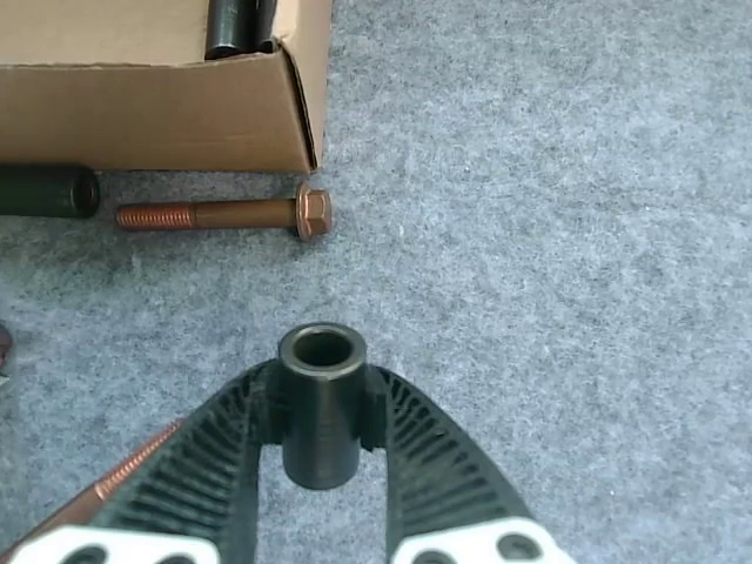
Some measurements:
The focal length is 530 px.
Input: Whats the length of the dark cylinder at column 322, row 355
In cm, please.
Output: 3.8 centimetres
Input: Between the dark cylinder at column 322, row 355 and the copper bolt at column 307, row 212, what's closest to the camera?
Output: the dark cylinder
Input: Can you estimate how wide the dark cylinder at column 322, row 355 actually is in cm?
Output: 1.5 centimetres
